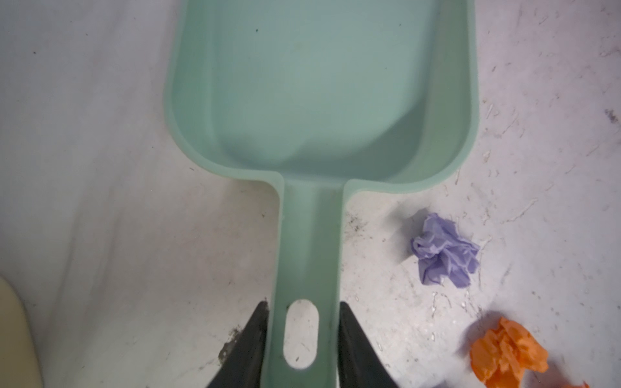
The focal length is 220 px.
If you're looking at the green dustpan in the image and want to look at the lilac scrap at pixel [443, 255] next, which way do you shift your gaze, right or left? Right
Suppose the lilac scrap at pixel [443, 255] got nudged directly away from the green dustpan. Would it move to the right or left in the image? Right
